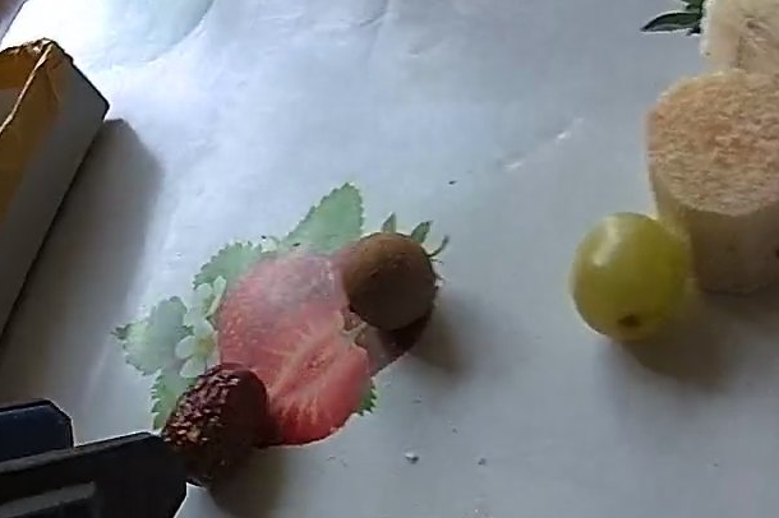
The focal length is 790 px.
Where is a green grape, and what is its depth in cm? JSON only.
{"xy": [627, 280], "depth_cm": 15.0}
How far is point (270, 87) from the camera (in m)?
0.24
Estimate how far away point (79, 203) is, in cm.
25.3
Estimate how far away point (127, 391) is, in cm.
20.5
